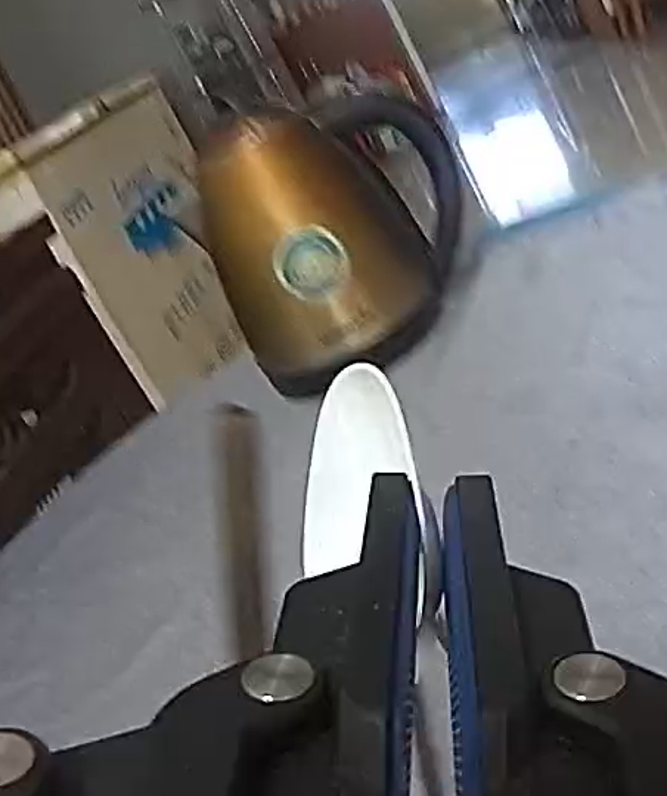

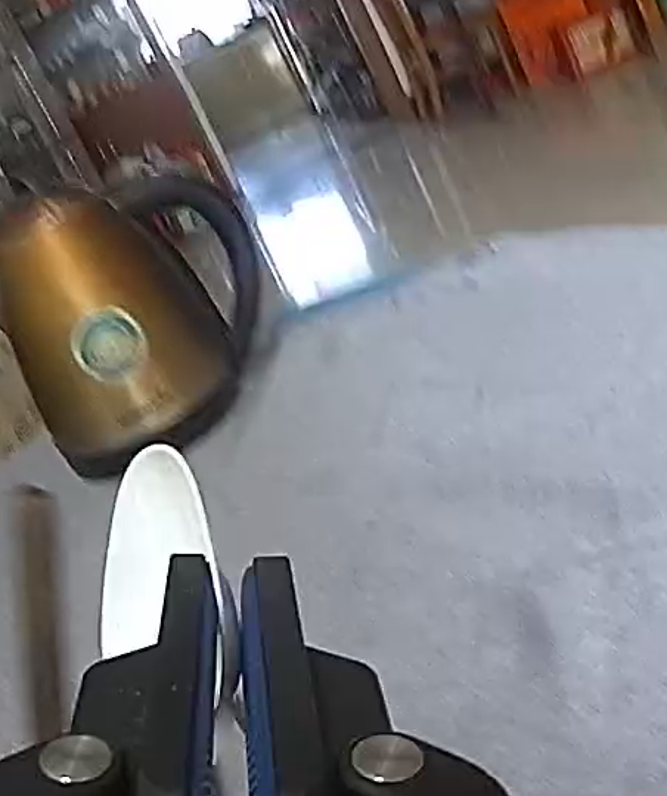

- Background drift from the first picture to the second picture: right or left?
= left
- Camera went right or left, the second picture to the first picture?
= left
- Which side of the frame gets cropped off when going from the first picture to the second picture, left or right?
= left
